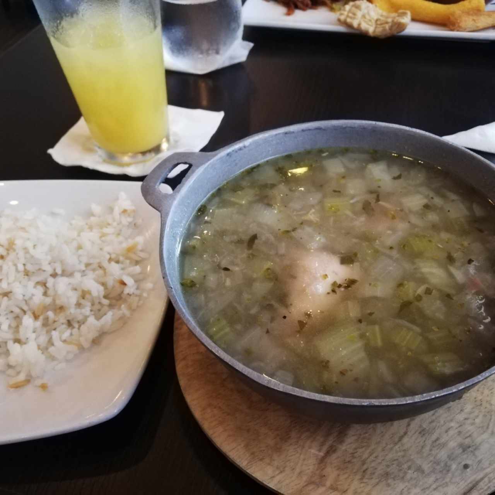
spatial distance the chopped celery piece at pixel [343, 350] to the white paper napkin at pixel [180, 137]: 278 millimetres
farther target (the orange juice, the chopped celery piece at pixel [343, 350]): the orange juice
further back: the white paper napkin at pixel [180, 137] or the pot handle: the white paper napkin
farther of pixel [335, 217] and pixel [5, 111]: pixel [5, 111]
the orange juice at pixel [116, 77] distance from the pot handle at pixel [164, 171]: 158 millimetres
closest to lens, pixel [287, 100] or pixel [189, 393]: pixel [189, 393]
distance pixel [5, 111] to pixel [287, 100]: 252 millimetres
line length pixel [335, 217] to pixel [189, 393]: 138 millimetres
